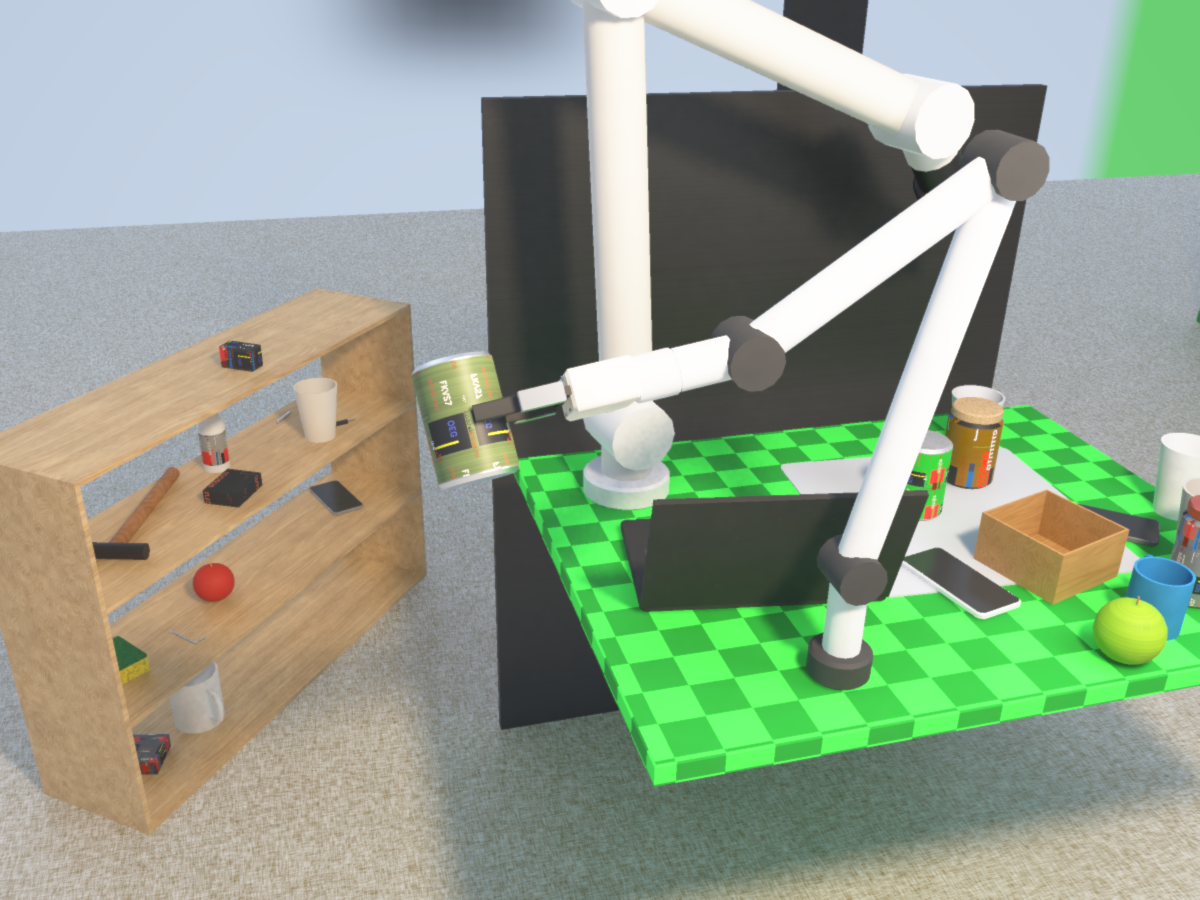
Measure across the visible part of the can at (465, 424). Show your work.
Physical size ~ 11.2 cm
Edges: (449, 356), (480, 481)
Size in pixels = sqrt((480 - 449)**2 + (481 - 356)**2) = 129 px
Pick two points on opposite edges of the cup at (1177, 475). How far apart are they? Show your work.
Physical size ~ 12.4 cm
Edges: (1172, 519), (1183, 433)
Size in pixels = sqrt((1183 - 1172)**2 + (519 - 433)**2) = 87 px
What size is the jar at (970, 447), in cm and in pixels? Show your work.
Physical size ~ 13.2 cm
Edges: (964, 488), (979, 398)
Size in pixels = sqrt((979 - 964)**2 + (488 - 398)**2) = 91 px
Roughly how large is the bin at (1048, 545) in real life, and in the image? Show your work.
Physical size ~ 18.0 cm
Edges: (982, 514), (1113, 577)
Size in pixels = sqrt((1113 - 982)**2 + (577 - 514)**2) = 145 px
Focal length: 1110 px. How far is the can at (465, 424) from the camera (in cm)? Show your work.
Distance = focal length * physical size / size in pixels = 1110 * 11.2 / 129 = 96.4 cm
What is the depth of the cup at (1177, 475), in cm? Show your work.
Distance = focal length * physical size / size in pixels = 1110 * 12.4 / 87 = 158.2 cm
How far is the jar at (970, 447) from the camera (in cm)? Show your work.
Distance = focal length * physical size / size in pixels = 1110 * 13.2 / 91 = 161.0 cm
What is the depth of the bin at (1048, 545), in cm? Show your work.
Distance = focal length * physical size / size in pixels = 1110 * 18.0 / 145 = 137.8 cm
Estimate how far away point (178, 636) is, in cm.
195.6
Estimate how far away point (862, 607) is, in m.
1.18
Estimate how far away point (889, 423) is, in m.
1.11
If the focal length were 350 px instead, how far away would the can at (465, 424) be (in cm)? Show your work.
Distance = focal length * physical size / size in pixels = 350 * 11.2 / 129 = 30.4 cm
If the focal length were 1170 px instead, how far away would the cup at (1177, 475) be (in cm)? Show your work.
Distance = focal length * physical size / size in pixels = 1170 * 12.4 / 87 = 166.8 cm
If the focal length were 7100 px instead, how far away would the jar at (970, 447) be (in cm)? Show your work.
Distance = focal length * physical size / size in pixels = 7100 * 13.2 / 91 = 1029.9 cm
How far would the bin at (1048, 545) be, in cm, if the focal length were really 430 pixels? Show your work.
Distance = focal length * physical size / size in pixels = 430 * 18.0 / 145 = 53.4 cm
